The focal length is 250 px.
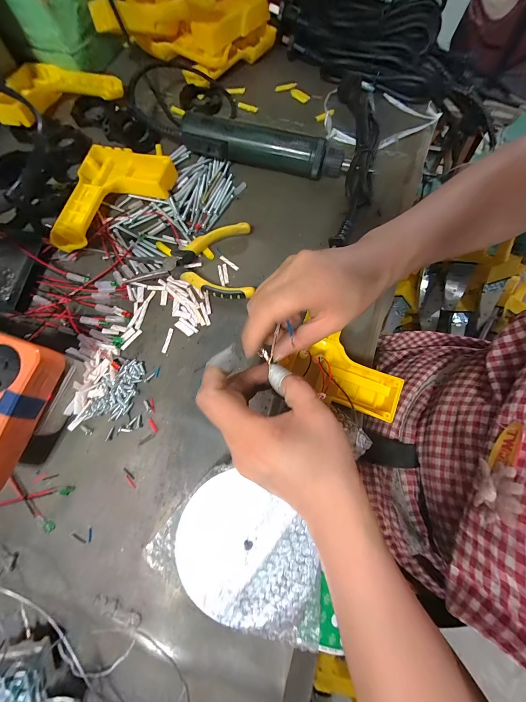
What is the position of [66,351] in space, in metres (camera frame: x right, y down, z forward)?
(-0.213, 0.001, 0.275)

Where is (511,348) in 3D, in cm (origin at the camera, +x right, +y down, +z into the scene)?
(21.2, -0.2, 21.7)

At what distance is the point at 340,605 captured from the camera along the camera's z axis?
0.526 ft

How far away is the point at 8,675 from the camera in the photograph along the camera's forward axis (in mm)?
186

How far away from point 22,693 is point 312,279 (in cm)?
36.0

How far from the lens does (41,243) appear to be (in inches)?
11.96

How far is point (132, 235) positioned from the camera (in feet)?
1.045

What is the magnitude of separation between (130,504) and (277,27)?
0.666 metres

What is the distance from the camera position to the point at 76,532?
0.234 m

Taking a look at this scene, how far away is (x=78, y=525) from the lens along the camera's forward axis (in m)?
0.236

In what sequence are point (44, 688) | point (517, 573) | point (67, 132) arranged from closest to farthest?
point (517, 573) → point (44, 688) → point (67, 132)

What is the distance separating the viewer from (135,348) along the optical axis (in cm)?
28.0

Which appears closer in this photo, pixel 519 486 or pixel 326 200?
pixel 519 486

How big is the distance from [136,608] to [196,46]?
2.236ft

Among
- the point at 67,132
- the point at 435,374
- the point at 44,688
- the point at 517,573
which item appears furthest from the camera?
the point at 67,132

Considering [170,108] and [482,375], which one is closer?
[482,375]

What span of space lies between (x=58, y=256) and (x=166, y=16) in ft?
1.212

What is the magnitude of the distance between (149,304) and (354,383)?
0.798 feet

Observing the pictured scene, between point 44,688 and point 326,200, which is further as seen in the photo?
point 326,200

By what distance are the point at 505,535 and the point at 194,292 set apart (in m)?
0.318

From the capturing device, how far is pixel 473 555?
16.5 centimetres

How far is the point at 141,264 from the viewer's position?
304 millimetres

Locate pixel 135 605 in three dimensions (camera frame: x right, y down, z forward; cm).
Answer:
(-10.9, 21.8, 21.7)
